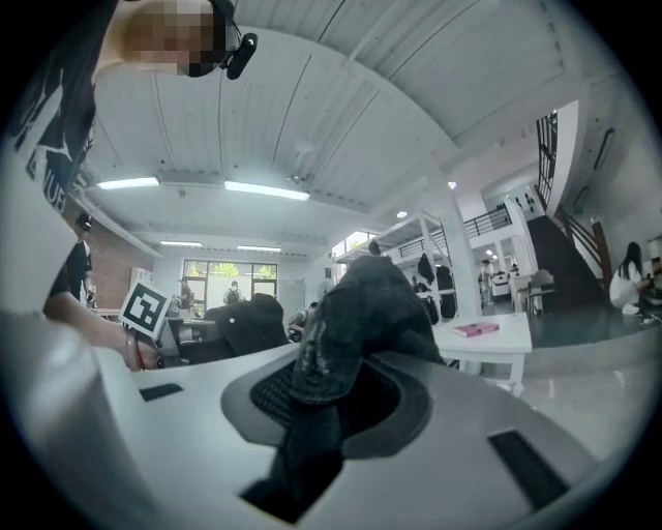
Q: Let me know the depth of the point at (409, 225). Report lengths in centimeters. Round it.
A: Around 173 centimeters
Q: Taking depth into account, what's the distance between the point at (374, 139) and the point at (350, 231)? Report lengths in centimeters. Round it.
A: Around 233 centimeters
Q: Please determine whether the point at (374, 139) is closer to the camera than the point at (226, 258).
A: Yep
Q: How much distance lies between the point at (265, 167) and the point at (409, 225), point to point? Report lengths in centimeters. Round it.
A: Around 210 centimeters
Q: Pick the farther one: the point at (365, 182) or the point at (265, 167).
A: The point at (365, 182)
